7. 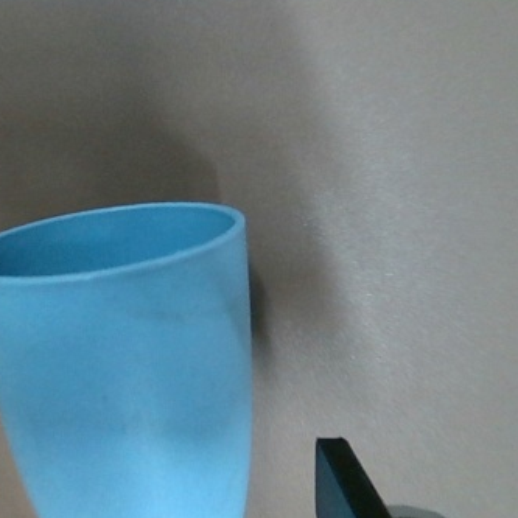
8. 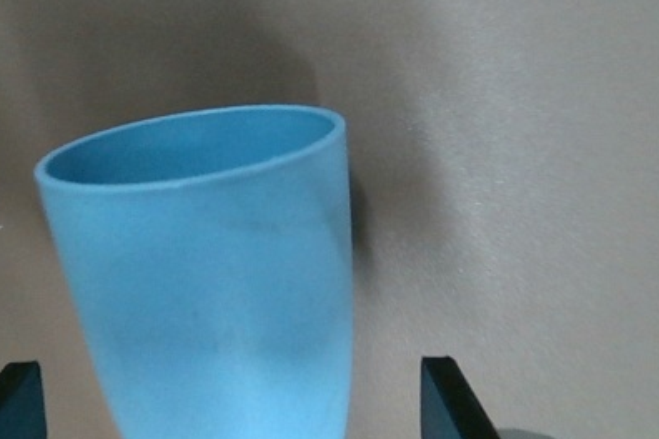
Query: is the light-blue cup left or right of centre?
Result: Left
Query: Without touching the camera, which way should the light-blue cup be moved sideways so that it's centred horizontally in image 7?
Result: Right
